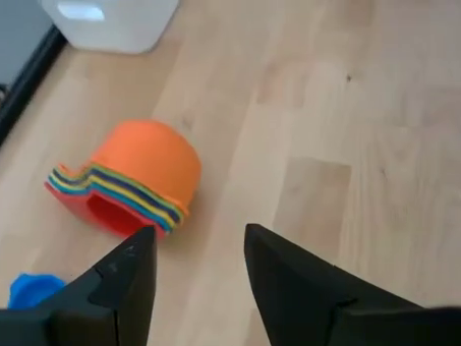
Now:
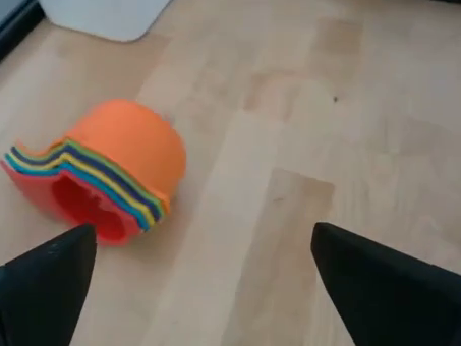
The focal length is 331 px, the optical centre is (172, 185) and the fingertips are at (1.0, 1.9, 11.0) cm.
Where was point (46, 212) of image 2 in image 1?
[88, 224]
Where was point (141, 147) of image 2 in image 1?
[156, 161]
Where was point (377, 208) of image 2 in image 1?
[396, 184]
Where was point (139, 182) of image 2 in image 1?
[157, 193]
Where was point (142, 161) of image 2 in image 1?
[159, 174]
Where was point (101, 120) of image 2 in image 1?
[119, 143]
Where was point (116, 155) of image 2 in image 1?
[135, 172]
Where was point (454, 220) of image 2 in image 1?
out of view
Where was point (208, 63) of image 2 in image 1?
[219, 62]
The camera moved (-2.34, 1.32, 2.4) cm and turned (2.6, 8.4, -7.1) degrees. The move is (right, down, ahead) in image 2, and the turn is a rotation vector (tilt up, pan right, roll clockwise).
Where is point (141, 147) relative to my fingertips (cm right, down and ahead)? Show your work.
Same point in image 1: (156, 161)
Lens distortion: small
With the camera's turn undone = (156, 161) rotated by (-2.6, -8.4, 7.1) degrees = (109, 171)
Disparity in x = 109 - 141 = -32 px
Pixels from centre = 109 - 172 = -63 px
Depth = (focal length * move right - pixels from centre * move ahead) / disparity = (331 * (-2.34) - (-63) * 2.4) / (-32) = (-774.54 - (-151.2)) / (-32) = -623.34 / (-32) = 19.5 cm
Right of the camera = (x - centre x) * depth / focal length = (141 - 172) * 19.5 / 331 = -1.8 cm
Down from the camera = (y - centre y) * depth / focal length = (147 - 185) * 19.5 / 331 = -2.2 cm
From the fingertips = (right, down, depth) - fingertips = (-1.8, -2.2, 19.5) - (1.0, 1.9, 11.0) = (-2.8, -4.1, 8.5) cm
Between the fingers? no
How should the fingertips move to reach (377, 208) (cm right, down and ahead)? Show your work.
Same point in image 1: (396, 184)
Lens distortion: small
With the camera's turn undone = (396, 184) rotated by (-2.6, -8.4, 7.1) degrees = (329, 221)
Disparity in x = 329 - 377 = -48 px
Pixels from centre = 329 - 172 = 157 px
Depth = (focal length * move right - pixels from centre * move ahead) / disparity = (331 * (-2.34) - 157 * 2.4) / (-48) = (-774.54 - 376.8) / (-48) = -1151.34 / (-48) = 24.0 cm
Right of the camera = (x - centre x) * depth / focal length = (377 - 172) * 24.0 / 331 = 14.9 cm
Down from the camera = (y - centre y) * depth / focal length = (208 - 185) * 24.0 / 331 = 1.7 cm
From the fingertips = (right, down, depth) - fingertips = (14.9, 1.7, 24.0) - (1.0, 1.9, 11.0) = (13.9, -0.2, 13.0) cm
Between the fingers? no
